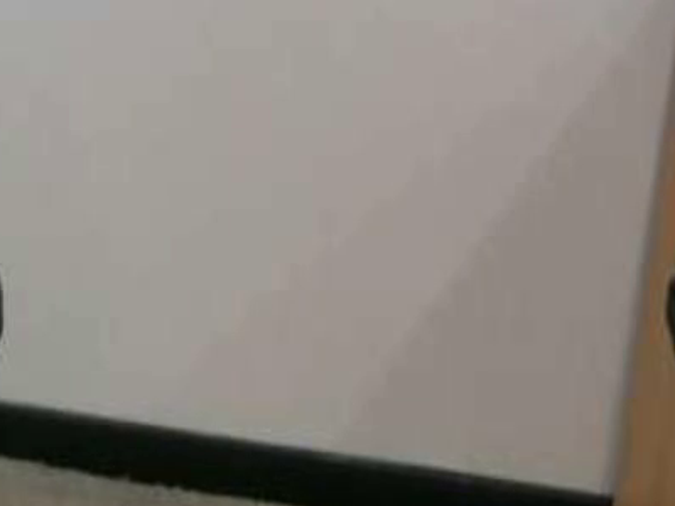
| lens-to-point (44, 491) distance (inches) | 32.7 |
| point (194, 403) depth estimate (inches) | 33.0 |
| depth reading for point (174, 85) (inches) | 29.6 |
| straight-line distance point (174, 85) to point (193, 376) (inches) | 8.8 |
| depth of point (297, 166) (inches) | 29.9 |
